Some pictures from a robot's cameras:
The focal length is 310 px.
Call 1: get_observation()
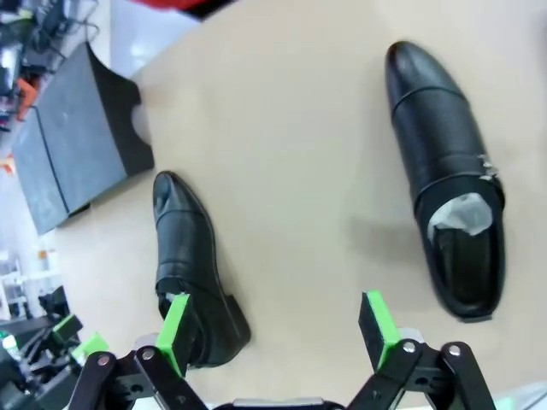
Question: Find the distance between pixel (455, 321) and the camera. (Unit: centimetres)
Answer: 28.4 centimetres

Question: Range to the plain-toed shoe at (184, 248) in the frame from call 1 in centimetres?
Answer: 37.3 centimetres

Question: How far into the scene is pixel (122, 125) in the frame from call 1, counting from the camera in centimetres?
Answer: 42.9 centimetres

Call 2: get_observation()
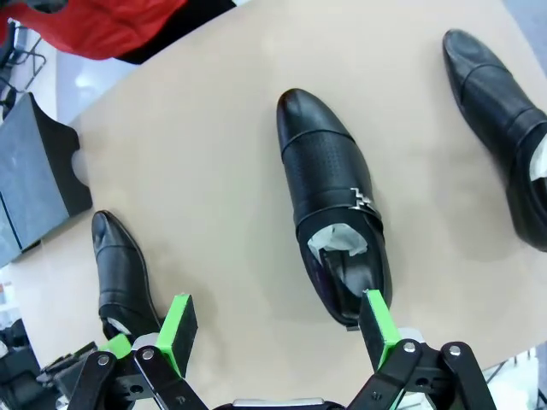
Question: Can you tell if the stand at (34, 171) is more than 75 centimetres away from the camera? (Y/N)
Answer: N

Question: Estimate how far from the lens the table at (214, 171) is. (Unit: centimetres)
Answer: 40.9 centimetres

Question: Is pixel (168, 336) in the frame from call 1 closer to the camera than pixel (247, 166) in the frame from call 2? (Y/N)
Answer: Y

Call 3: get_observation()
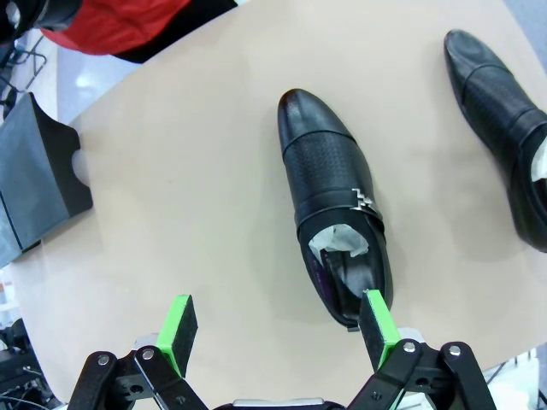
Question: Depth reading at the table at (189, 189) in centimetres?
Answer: 42.2 centimetres

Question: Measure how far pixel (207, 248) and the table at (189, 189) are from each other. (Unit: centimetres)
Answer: 8.7 centimetres

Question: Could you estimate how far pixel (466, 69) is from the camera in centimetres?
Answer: 27.3 centimetres

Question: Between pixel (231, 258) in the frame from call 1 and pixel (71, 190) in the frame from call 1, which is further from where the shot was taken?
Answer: Pixel (71, 190) in the frame from call 1

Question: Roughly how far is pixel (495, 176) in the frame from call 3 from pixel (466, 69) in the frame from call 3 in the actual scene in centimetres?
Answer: 12.8 centimetres

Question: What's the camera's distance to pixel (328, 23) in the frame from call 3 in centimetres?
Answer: 35.3 centimetres

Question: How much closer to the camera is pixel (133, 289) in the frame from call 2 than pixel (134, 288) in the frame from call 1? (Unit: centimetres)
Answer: 12.0 centimetres

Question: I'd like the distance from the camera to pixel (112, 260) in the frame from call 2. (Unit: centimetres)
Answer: 41.1 centimetres

